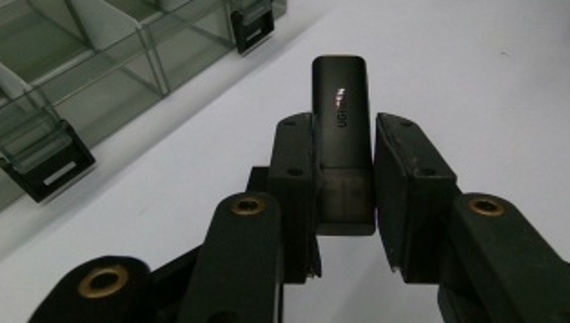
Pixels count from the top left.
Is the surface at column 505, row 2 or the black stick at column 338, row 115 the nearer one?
black stick at column 338, row 115
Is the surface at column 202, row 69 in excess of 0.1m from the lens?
yes
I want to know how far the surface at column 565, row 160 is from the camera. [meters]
0.17
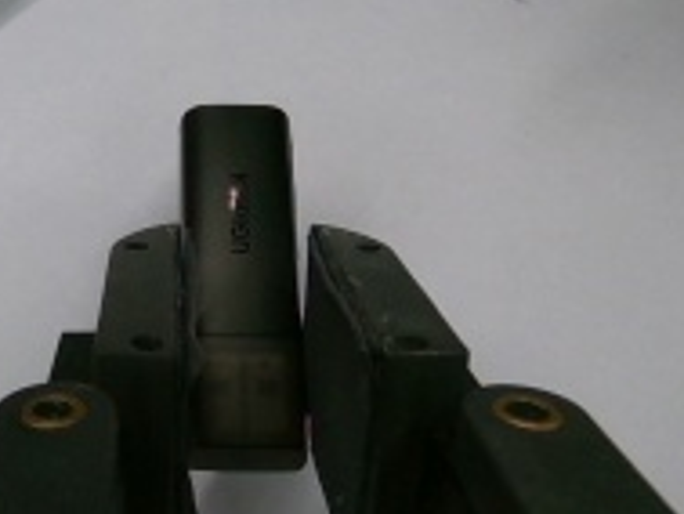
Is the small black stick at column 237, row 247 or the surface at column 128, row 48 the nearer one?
small black stick at column 237, row 247
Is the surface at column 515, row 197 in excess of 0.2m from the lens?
no
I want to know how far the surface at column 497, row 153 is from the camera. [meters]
0.18
